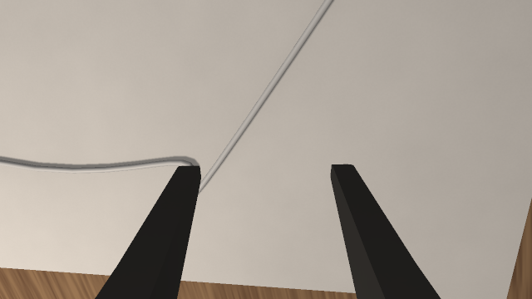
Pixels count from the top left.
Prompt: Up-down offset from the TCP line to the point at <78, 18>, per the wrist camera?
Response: 2.2 centimeters up

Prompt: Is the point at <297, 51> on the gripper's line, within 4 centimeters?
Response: yes

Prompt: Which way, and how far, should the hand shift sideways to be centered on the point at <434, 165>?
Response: 8.4 centimeters right

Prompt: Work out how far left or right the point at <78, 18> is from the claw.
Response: 9.1 centimeters left

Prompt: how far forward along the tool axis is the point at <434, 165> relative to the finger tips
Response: 6.3 centimeters

